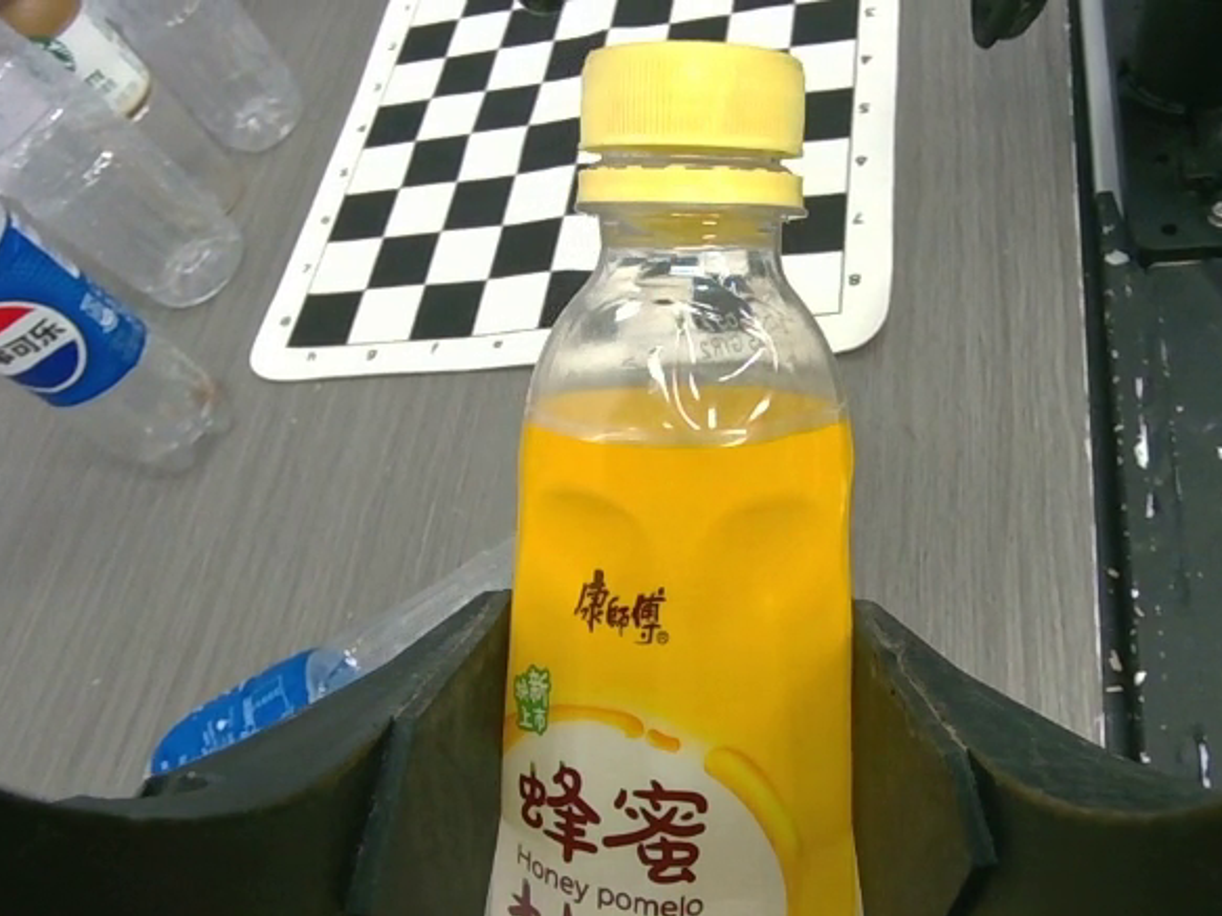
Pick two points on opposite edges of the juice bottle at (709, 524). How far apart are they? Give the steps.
True span ≈ 4.5 cm
Edges: (518, 524), (849, 524)
Apparent span = 849 − 518 = 331 px
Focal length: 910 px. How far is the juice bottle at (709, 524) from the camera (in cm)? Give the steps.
Distance from the camera = focal length × true span ÷ apparent span = 910 × 4.5 ÷ 331 = 12.4 cm
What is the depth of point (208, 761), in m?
0.08
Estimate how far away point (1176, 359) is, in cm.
36.0
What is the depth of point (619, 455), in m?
0.11
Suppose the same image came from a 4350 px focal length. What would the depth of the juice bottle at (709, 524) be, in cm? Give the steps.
Distance from the camera = focal length × true span ÷ apparent span = 4350 × 4.5 ÷ 331 = 59.1 cm
